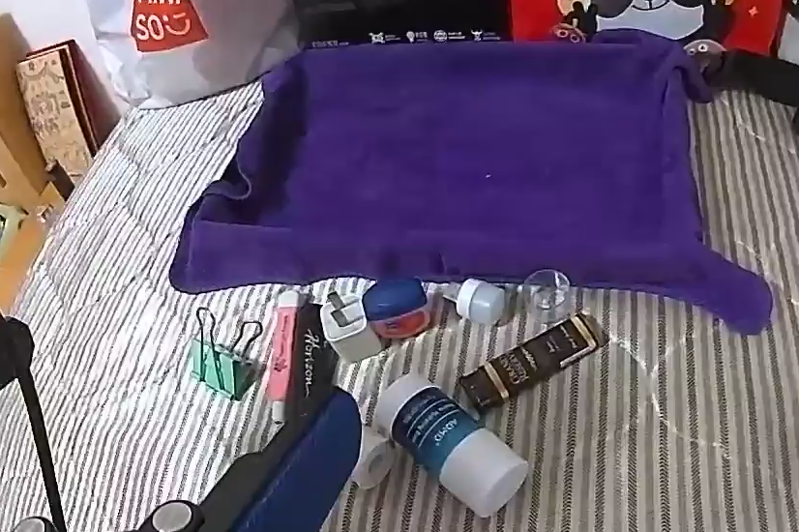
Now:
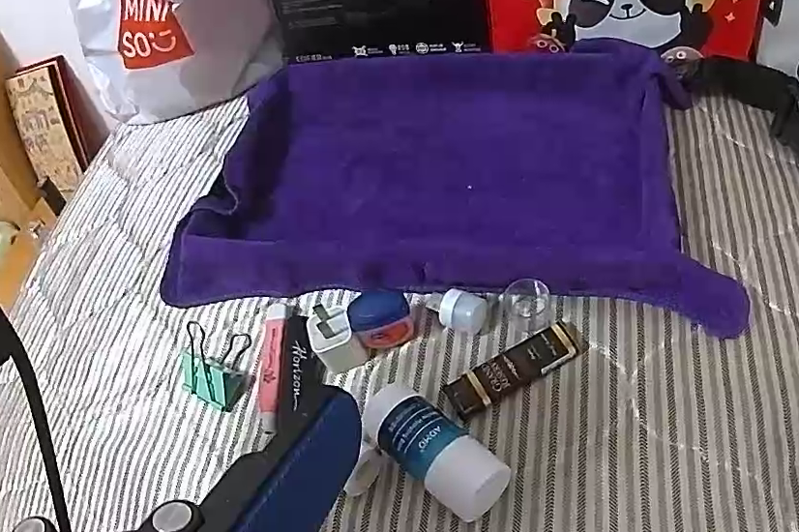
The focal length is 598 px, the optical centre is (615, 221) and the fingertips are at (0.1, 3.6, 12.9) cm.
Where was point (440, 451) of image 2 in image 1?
[456, 444]
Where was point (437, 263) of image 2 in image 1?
[454, 253]
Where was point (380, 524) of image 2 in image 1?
[392, 518]
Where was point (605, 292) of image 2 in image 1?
[625, 285]
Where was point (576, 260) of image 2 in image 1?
[596, 252]
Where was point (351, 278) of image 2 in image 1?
[365, 266]
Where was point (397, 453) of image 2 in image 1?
[411, 445]
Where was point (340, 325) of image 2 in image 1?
[354, 313]
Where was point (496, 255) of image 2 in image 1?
[514, 246]
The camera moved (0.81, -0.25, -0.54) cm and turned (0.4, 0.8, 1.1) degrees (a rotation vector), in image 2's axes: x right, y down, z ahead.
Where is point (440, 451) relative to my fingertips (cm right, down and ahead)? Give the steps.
In image 1: (456, 444)
Lens distortion: too large to triangulate
Depth by eye ≈ 25.8 cm
Right of the camera ≈ -8.2 cm
Down from the camera ≈ 10.8 cm
Offset = (right, down, depth) - fingertips = (-8.2, 10.8, 25.8) - (0.1, 3.6, 12.9) = (-8.3, 7.2, 12.9) cm
Between the fingers? no
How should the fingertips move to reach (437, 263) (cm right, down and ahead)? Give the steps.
In image 1: (454, 253)
Lens distortion: small
Corrected for the turn = (454, 253) rotated by (-0.4, -0.8, -1.1) degrees = (446, 260)
Shift in x = 446 - 437 = 9 px, too small to triangulate
Depth by eye ≈ 33.6 cm
Right of the camera ≈ -10.3 cm
Down from the camera ≈ 2.4 cm
Offset = (right, down, depth) - fingertips = (-10.3, 2.4, 33.6) - (0.1, 3.6, 12.9) = (-10.4, -1.2, 20.7) cm
Between the fingers? no
